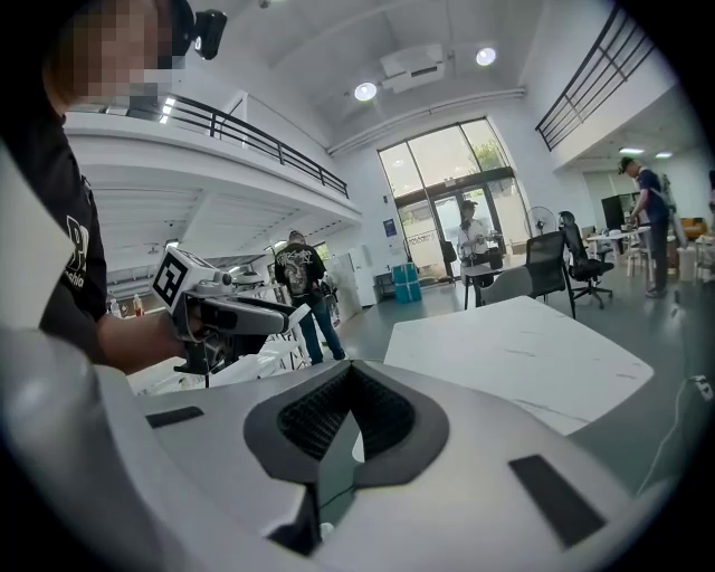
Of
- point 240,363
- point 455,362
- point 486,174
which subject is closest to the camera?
point 455,362

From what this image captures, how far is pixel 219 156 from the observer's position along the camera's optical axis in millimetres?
1280

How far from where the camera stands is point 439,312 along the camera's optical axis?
2.73m

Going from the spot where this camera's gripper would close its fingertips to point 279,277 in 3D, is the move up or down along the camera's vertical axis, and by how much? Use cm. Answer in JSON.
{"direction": "up", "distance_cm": 9.2}

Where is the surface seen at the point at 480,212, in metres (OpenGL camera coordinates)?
(3.383, 1.840, -3.730)

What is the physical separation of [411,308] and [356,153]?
4926mm

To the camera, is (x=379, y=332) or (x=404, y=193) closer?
(x=379, y=332)

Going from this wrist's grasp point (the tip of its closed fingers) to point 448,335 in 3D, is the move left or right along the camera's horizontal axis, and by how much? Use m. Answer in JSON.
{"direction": "right", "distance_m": 0.380}

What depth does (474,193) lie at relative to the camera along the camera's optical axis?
3.70 metres

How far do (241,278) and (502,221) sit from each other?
572.6 cm

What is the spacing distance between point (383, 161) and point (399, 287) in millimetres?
3876

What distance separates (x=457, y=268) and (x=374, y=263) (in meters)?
2.35

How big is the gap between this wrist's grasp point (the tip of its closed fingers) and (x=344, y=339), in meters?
2.95

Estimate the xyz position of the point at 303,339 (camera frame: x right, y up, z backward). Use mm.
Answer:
(-707, -793, -2190)

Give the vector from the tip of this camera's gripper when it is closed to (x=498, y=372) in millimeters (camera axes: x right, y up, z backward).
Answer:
(380, -184, -220)

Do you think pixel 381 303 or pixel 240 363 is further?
pixel 381 303

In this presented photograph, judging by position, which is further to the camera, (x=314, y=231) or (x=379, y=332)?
(x=314, y=231)

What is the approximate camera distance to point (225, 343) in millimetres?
191

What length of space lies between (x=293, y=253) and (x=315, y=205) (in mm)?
1623

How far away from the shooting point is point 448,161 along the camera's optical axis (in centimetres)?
379.6

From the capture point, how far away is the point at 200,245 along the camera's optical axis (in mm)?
3033

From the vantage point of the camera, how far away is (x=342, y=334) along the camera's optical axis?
124.43 inches

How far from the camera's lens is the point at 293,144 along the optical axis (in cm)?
307.6

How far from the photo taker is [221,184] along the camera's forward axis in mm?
1427

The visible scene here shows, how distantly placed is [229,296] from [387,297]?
4902 millimetres

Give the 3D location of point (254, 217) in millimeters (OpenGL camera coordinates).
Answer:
(-2033, 1293, -2995)

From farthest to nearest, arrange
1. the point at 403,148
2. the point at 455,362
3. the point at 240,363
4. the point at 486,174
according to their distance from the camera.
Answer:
the point at 403,148 > the point at 486,174 > the point at 240,363 > the point at 455,362
